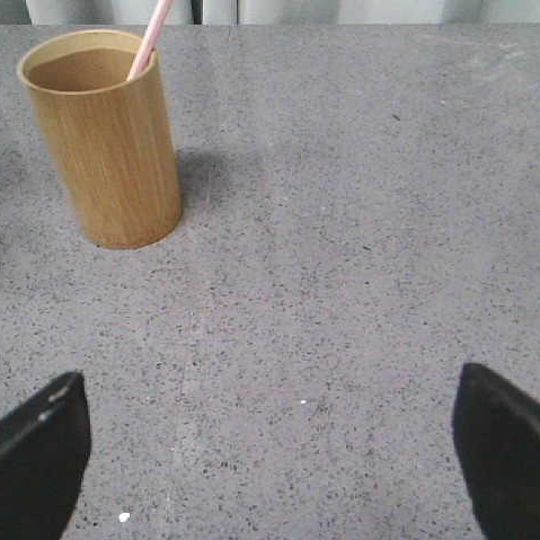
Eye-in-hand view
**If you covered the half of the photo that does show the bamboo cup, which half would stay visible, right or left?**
right

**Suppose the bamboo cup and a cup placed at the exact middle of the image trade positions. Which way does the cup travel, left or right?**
left

